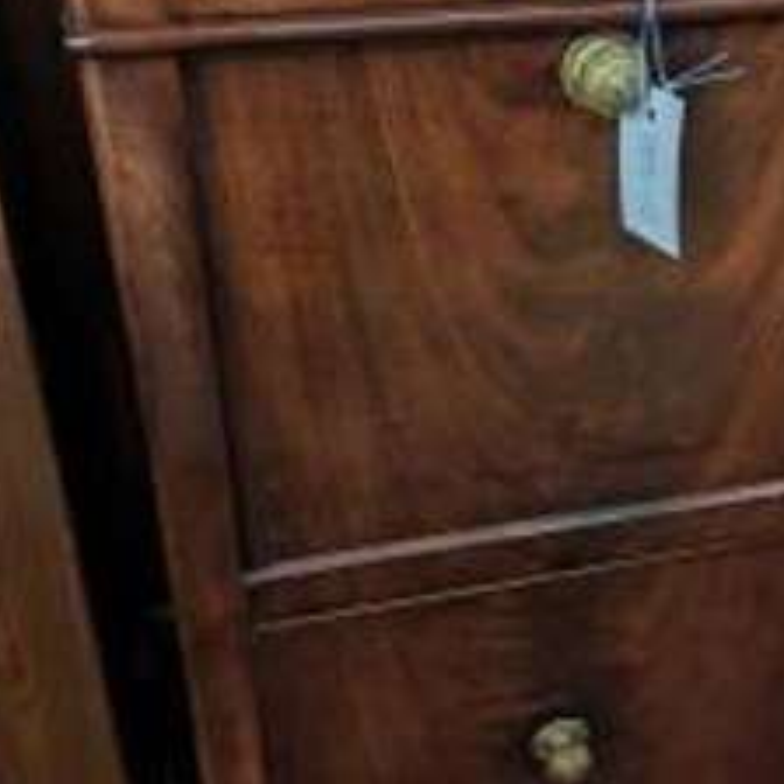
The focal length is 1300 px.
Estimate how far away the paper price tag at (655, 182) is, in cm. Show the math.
Edges: (654, 83), (648, 247)
Physical size: about 7.7 cm
Apparent size = sqrt((654 - 648)^2 + (247 - 83)^2) = 164 px
Distance = focal length * physical size / apparent size = 1300 * 7.7 / 164 = 61.0 cm
